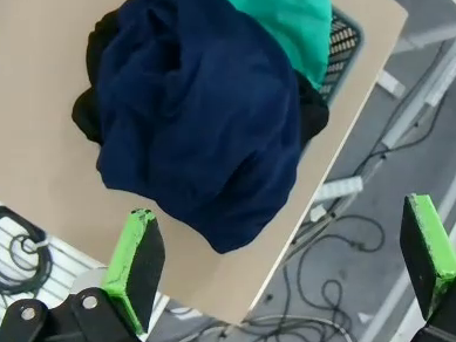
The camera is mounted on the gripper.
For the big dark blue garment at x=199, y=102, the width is 22.1 cm.
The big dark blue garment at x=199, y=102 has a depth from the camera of 34.6 cm.
